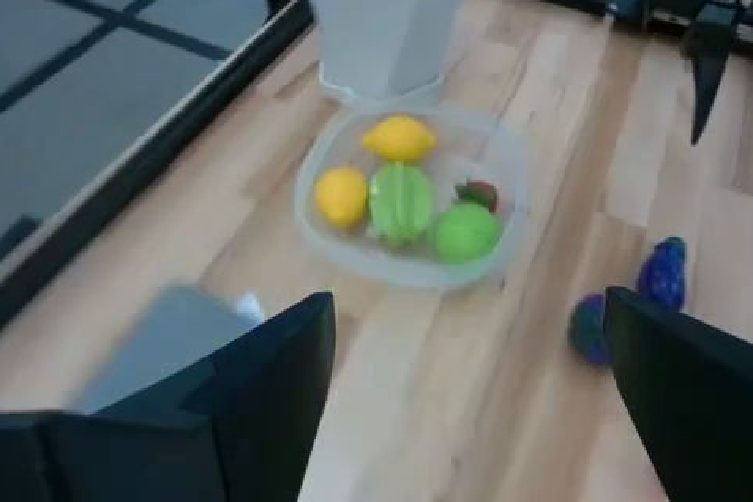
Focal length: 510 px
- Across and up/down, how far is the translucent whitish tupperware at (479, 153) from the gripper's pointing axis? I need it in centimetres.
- right by 5 centimetres and down by 5 centimetres
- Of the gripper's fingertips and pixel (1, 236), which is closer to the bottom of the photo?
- the gripper's fingertips
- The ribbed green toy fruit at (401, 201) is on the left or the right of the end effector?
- left
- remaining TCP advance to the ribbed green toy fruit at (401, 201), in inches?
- about 11 inches
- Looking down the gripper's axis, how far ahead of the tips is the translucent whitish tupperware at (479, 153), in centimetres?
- about 38 centimetres
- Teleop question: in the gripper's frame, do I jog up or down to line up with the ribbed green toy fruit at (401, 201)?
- down
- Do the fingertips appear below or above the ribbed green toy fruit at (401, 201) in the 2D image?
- below
